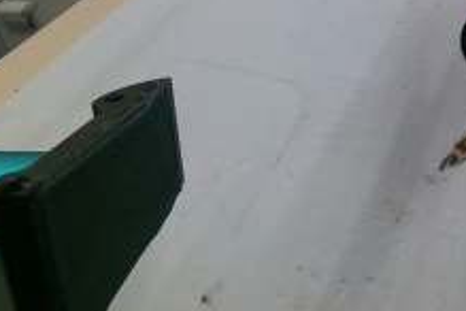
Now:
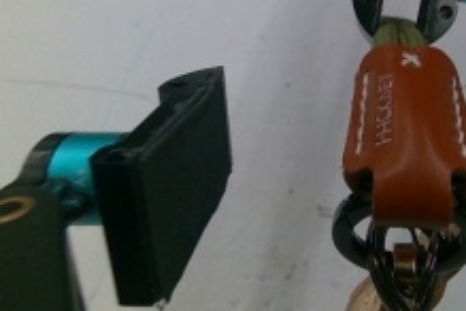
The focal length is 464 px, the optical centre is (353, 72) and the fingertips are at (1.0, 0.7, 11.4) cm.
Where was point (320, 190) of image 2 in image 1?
[426, 165]
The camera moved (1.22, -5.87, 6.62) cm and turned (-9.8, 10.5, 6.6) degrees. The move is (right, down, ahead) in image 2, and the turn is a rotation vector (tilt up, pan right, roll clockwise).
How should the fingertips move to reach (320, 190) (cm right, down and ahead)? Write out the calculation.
Match in image 1: (426, 165)
Lens distortion: small
Without the rotation = (426, 165) rotated by (9.8, -10.5, -6.6) degrees = (345, 80)
Parallax in y = 80 − 190 = -110 px
Pixels from centre = 80 − 72 = 8 px
Depth = (focal length × move down − pixels from centre × move ahead) ÷ parallax = (464 × (-5.87) − 8 × 6.62) ÷ (-110) = (-2723.68 − 52.96) ÷ (-110) = -2776.64 ÷ (-110) = 25.2 cm
Right of the camera = (x − centre x) × depth ÷ focal length = (320 − 353) × 25.2 ÷ 464 = -1.8 cm
Down from the camera = (y − centre y) × depth ÷ focal length = (190 − 72) × 25.2 ÷ 464 = 6.4 cm
Offset = (right, down, depth) − fingertips = (-1.8, 6.4, 25.2) − (1.0, 0.7, 11.4) = (-2.8, 5.7, 13.8) cm
Is that point where the fingertips would close? no
